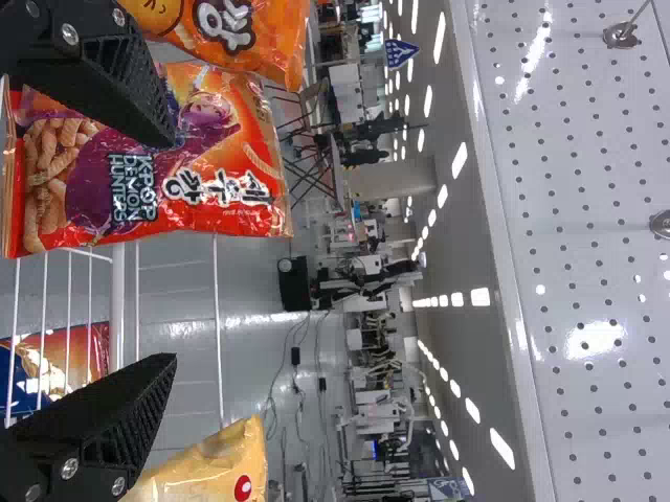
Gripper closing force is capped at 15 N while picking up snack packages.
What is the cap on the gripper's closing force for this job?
15 N
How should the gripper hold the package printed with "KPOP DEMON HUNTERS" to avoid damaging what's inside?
Gently, without crushing it
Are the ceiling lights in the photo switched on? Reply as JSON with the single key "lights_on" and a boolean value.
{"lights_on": true}
Which is nearer to us in this shot, the spot at (34,202) or the spot at (222,65)?
the spot at (34,202)
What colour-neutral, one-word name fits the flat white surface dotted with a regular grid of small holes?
Pegboard
What depth does the camera see the red bag at (158,172) at?
about 318 mm
